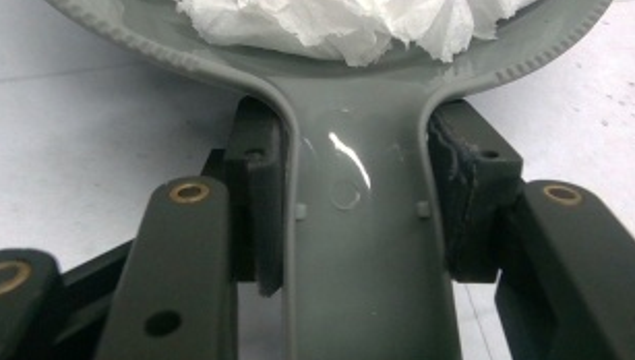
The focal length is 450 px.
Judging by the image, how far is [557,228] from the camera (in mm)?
66

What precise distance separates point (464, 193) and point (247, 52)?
0.198 feet

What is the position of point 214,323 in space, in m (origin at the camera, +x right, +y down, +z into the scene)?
(-0.012, 0.016, 0.051)

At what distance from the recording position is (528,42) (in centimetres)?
10.3

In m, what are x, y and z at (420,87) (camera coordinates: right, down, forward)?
(0.023, -0.021, 0.100)

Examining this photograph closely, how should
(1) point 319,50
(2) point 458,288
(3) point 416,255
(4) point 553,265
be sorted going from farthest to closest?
(2) point 458,288
(1) point 319,50
(3) point 416,255
(4) point 553,265

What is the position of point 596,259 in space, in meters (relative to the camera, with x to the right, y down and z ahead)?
(0.038, 0.011, 0.060)

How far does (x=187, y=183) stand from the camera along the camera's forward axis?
76 millimetres

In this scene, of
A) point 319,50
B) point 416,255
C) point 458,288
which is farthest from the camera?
point 458,288

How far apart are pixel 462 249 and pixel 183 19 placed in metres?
0.080

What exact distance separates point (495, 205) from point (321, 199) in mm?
32

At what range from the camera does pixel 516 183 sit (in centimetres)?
7.6

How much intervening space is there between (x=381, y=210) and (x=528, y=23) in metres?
0.063

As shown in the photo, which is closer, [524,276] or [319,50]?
[524,276]

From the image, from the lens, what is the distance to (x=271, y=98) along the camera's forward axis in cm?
8.9

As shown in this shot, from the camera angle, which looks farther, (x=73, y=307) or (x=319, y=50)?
(x=319, y=50)

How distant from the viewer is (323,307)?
7.9 centimetres

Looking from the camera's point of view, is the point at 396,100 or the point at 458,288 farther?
the point at 458,288

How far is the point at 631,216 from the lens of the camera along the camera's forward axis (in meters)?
0.143

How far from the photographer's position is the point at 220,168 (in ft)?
0.290

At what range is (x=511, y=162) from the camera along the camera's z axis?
7.4cm

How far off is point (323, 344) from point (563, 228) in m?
0.042

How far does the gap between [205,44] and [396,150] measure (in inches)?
1.99
